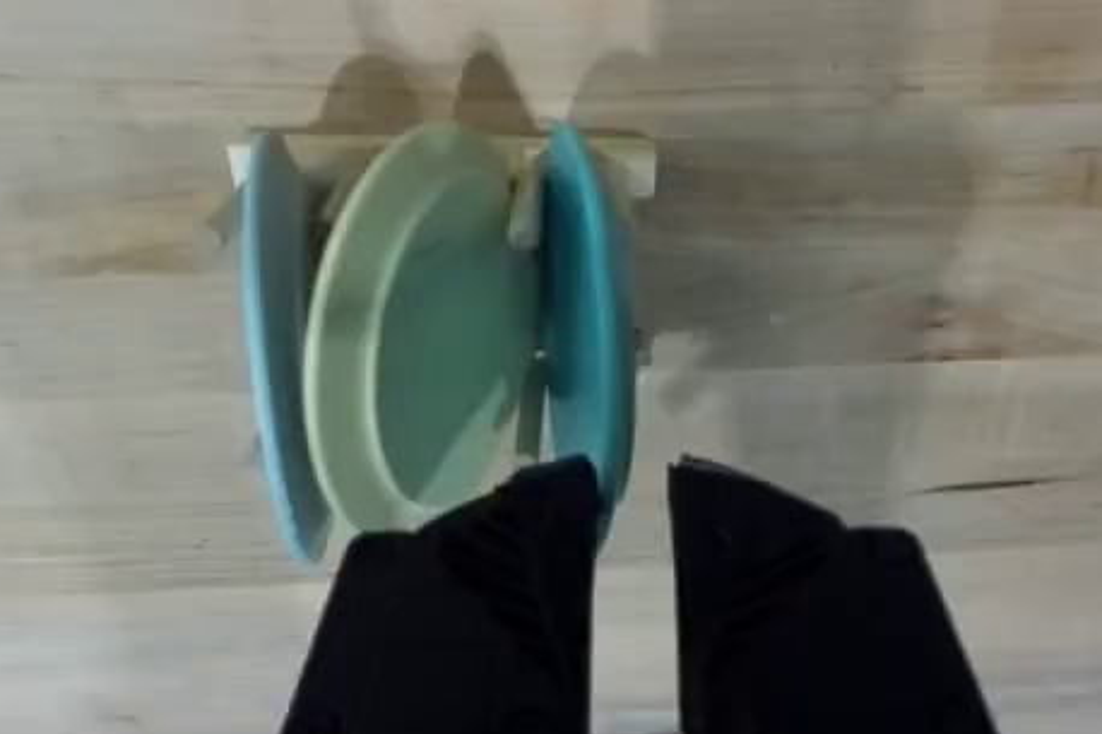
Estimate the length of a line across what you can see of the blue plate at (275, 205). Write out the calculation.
Real size: about 10.1 cm
Opposite edges: (268, 133), (295, 553)
Size in the image = sqrt((295 - 268)^2 + (553 - 133)^2) = 421 px
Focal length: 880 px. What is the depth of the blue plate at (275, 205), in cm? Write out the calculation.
Depth = focal length * real size / size in the image = 880 * 10.1 / 421 = 21.1 cm
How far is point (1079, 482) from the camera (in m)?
0.36
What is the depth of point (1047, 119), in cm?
28.0
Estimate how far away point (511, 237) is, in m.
0.24
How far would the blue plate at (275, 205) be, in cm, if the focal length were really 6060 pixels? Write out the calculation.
Depth = focal length * real size / size in the image = 6060 * 10.1 / 421 = 145.4 cm
